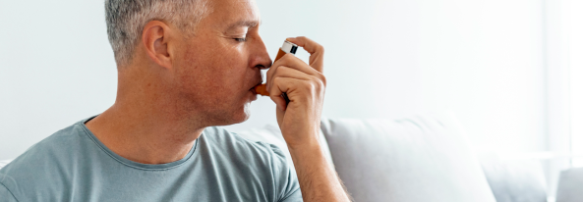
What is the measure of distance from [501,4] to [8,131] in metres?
2.00

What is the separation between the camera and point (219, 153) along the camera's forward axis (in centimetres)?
113

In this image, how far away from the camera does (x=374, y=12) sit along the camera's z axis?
213cm

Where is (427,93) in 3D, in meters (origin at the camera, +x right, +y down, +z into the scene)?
(0.50, -0.03, 2.32)

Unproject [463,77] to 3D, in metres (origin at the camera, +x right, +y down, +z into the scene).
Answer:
(0.68, -0.09, 2.47)

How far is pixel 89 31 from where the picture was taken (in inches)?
58.8

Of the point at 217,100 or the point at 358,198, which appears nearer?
the point at 217,100

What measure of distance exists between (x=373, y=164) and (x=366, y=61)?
655 mm

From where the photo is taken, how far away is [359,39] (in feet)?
6.83

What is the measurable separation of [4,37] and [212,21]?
570 mm

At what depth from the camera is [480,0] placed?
2.54m

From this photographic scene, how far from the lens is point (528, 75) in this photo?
2.75 metres

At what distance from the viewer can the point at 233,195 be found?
1090 mm

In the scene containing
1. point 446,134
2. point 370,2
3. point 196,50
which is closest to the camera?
point 196,50

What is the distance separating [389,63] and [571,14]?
3.56 feet

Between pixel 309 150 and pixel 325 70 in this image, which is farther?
pixel 325 70

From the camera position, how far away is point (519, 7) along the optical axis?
2.72 m

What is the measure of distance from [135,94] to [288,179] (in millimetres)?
329

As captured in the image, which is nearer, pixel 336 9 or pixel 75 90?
pixel 75 90

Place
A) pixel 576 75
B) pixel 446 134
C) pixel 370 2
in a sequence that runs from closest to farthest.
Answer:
1. pixel 446 134
2. pixel 370 2
3. pixel 576 75

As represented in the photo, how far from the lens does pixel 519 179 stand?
190cm

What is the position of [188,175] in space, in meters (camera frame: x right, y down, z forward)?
(-0.17, 0.12, 1.05)

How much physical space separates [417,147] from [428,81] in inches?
30.2
